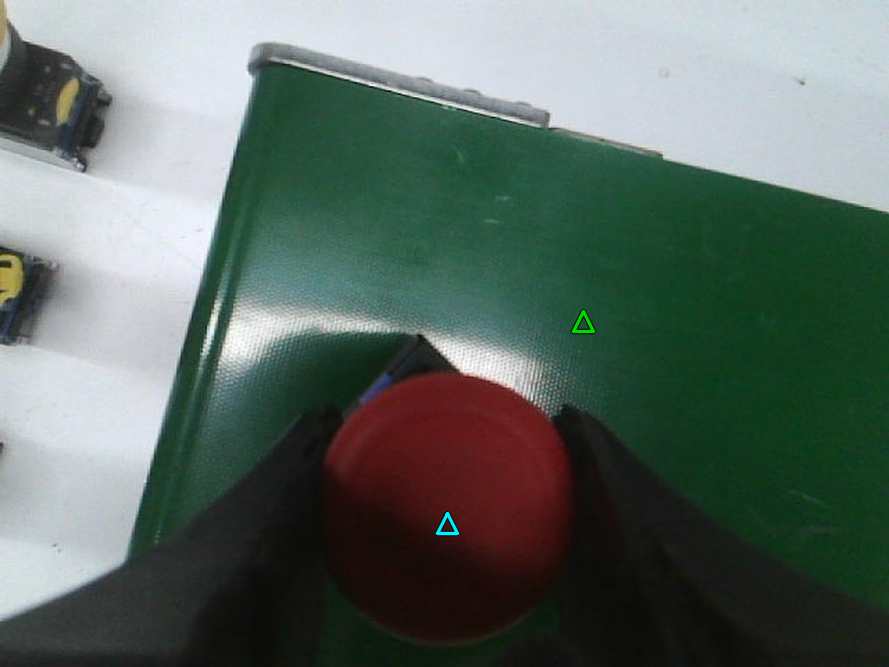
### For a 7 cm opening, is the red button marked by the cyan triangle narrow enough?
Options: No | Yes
Yes

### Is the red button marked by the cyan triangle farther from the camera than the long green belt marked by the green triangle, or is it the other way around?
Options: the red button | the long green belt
the long green belt

